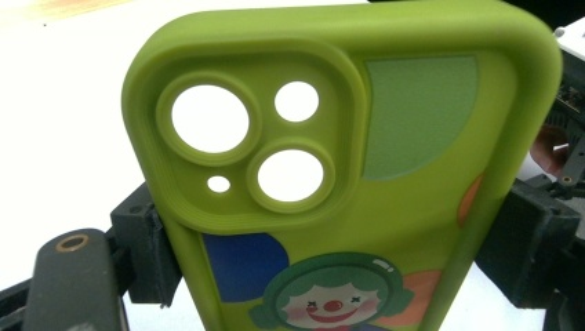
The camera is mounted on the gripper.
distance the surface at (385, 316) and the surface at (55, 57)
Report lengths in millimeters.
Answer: Around 329 millimetres
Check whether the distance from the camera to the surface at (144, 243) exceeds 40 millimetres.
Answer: Yep
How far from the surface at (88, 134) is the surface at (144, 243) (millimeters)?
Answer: Around 210 millimetres
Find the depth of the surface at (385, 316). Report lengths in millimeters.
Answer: Around 95 millimetres
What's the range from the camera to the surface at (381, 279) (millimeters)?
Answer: Around 84 millimetres
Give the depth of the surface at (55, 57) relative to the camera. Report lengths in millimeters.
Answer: Around 266 millimetres
